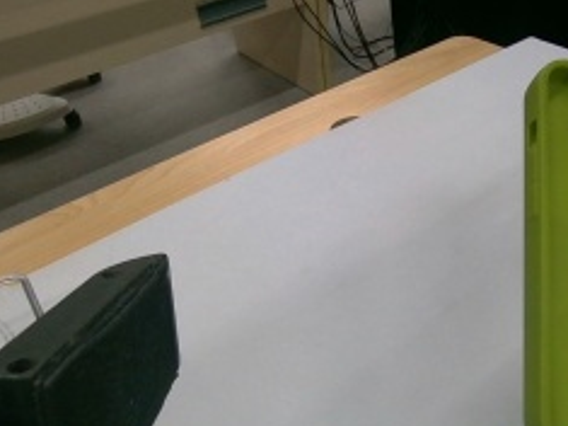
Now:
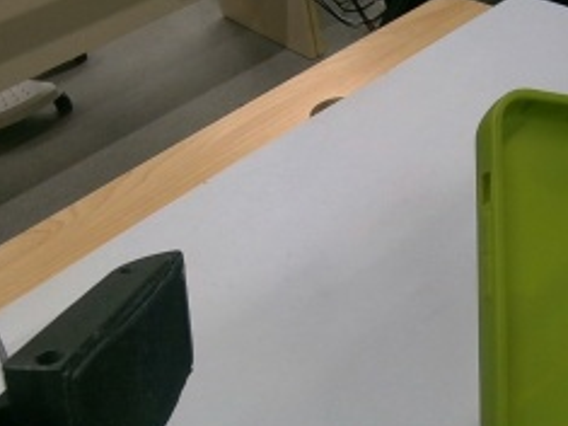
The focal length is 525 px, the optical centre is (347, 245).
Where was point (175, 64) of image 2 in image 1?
[186, 91]
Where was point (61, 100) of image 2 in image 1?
[71, 116]
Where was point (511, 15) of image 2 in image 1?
[523, 56]
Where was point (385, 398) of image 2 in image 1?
[397, 382]
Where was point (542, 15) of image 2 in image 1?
[553, 58]
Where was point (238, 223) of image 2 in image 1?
[257, 217]
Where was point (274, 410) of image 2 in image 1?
[287, 387]
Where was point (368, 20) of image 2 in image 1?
[377, 66]
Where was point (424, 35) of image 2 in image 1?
[440, 68]
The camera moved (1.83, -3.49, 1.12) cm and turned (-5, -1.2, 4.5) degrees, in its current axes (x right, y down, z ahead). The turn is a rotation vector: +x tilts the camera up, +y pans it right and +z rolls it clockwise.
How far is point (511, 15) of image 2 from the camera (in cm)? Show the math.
Match in image 1: (523, 56)
Lens distortion: small
Without the rotation = (523, 56) rotated by (5, 1.2, -4.5) degrees = (524, -14)
Disparity in y = -14 - 15 = -29 px
Pixels from centre = -14 - 245 = -259 px
Depth = (focal length · move down - pixels from centre · move ahead) / disparity = (525 · (-3.49) - (-259) · 1.12) / (-29) = (-1832.25 - (-290.08)) / (-29) = -1542.17 / (-29) = 53.2 cm
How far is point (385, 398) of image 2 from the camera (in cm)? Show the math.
Match in image 1: (397, 382)
Lens distortion: small
Without the rotation = (397, 382) rotated by (5, 1.2, -4.5) degrees = (416, 330)
Disparity in y = 330 - 398 = -68 px
Pixels from centre = 330 - 245 = 85 px
Depth = (focal length · move down - pixels from centre · move ahead) / disparity = (525 · (-3.49) - 85 · 1.12) / (-68) = (-1832.25 - 95.2) / (-68) = -1927.45 / (-68) = 28.3 cm
